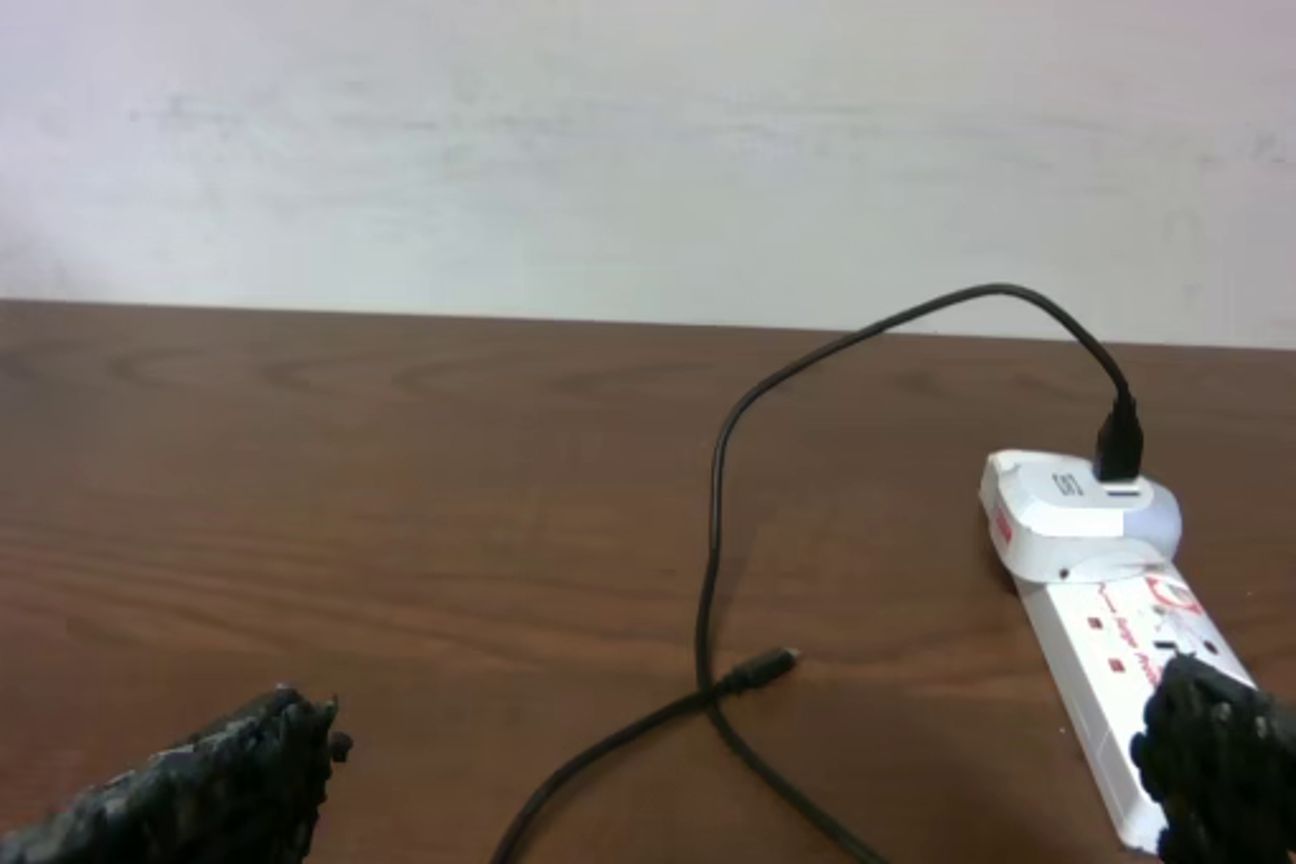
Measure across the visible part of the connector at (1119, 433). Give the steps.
True size ≈ 3.6 cm
Endpoints: (1119, 395), (1119, 481)
Size in pixels = 481 - 395 = 86 px
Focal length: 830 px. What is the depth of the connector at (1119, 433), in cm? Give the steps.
Distance from the camera = focal length · true size / size in pixels = 830 · 3.6 / 86 = 34.7 cm
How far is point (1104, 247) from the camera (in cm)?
56.0
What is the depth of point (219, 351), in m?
0.560
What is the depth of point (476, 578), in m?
0.367
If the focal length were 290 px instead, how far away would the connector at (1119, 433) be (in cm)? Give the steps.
Distance from the camera = focal length · true size / size in pixels = 290 · 3.6 / 86 = 12.1 cm
